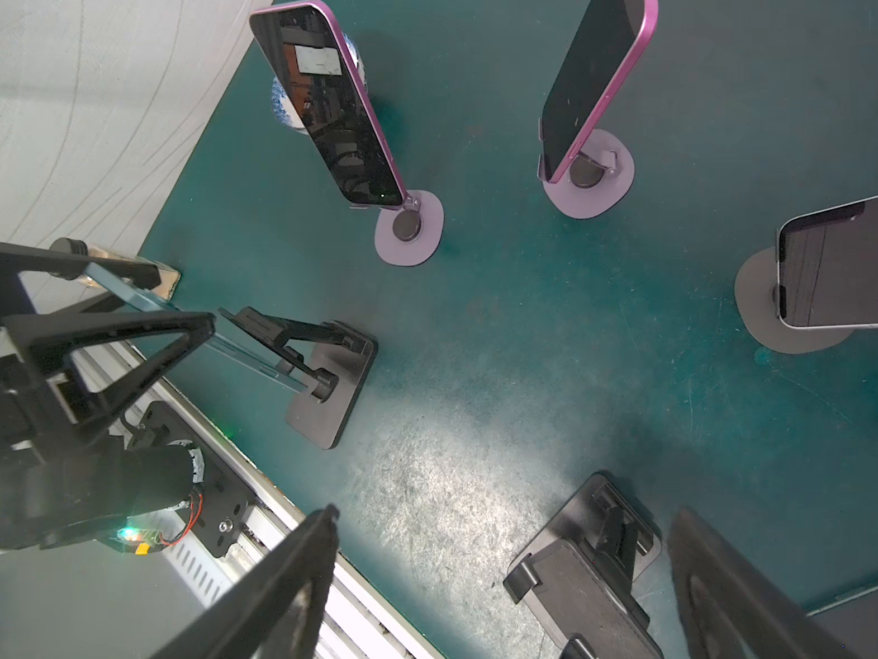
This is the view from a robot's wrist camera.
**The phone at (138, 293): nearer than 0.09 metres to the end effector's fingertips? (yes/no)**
no

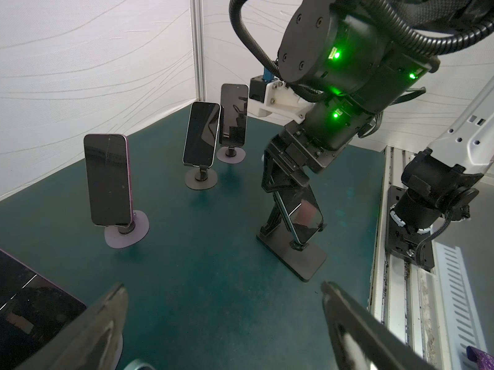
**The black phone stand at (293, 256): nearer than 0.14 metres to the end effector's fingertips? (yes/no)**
no

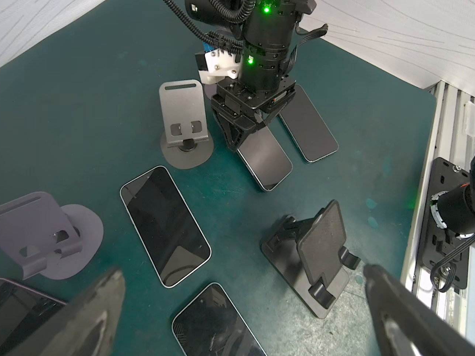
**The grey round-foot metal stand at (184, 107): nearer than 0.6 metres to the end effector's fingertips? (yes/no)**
yes

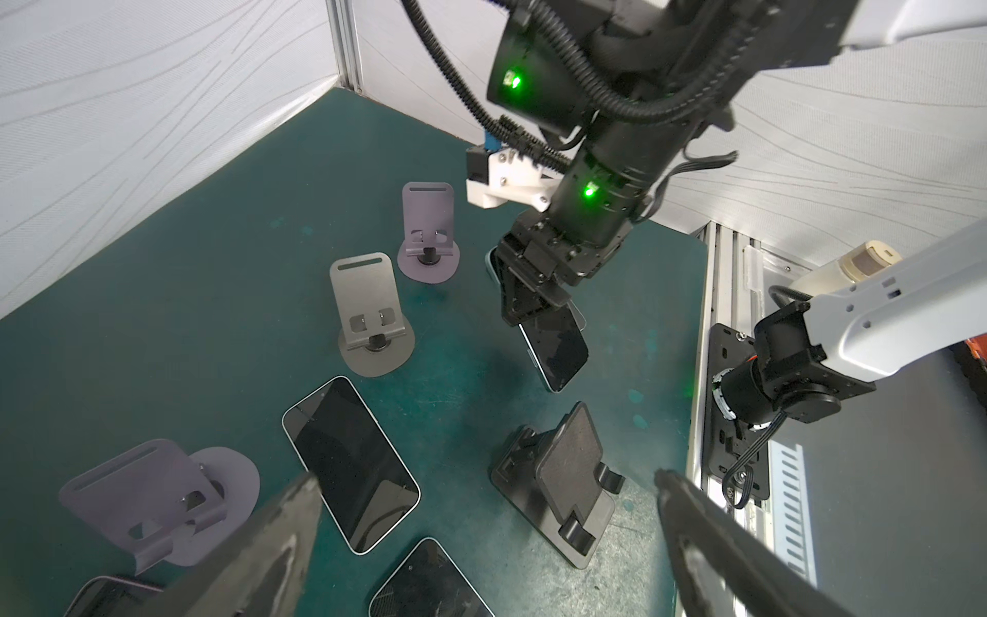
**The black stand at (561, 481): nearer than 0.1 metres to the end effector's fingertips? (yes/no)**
no

